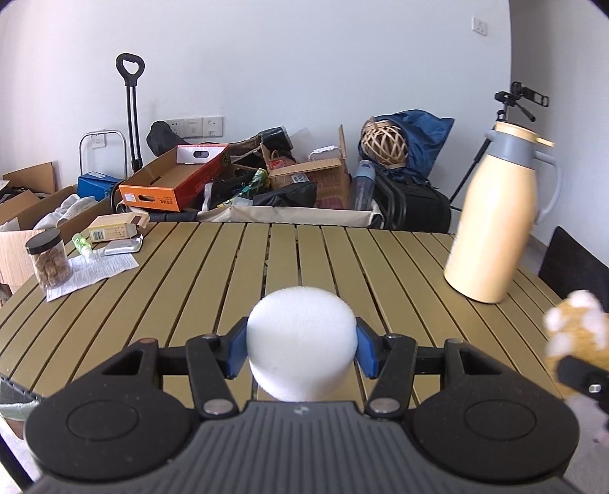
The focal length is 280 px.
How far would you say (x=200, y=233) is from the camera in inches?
24.71

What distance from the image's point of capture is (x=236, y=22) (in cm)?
86.3

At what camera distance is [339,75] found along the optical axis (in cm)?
100.5

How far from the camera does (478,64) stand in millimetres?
959

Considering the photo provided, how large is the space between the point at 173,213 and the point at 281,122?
2.085ft

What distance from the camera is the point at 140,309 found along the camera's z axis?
38.0 cm

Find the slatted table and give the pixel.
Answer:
(343, 266)

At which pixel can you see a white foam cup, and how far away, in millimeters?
(303, 338), 122 millimeters

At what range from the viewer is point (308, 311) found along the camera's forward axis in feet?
0.429

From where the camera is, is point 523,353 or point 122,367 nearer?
point 122,367

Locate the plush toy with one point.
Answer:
(577,334)

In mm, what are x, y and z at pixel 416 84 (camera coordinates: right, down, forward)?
(503, -749, 1022)

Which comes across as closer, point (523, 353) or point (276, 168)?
point (523, 353)

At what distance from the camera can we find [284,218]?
730mm

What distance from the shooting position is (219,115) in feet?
3.467

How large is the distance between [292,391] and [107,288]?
17.82 inches

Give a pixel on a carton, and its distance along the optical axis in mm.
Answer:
(114, 228), 554 mm

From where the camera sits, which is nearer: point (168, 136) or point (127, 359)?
point (127, 359)

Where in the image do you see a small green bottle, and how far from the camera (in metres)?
(82, 243), 0.498 metres

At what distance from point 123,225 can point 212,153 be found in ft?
1.577

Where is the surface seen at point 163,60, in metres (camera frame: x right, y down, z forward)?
(-0.599, -0.831, 0.906)

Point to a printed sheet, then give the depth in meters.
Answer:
(91, 270), 0.453 meters

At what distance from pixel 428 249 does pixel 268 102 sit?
0.866m
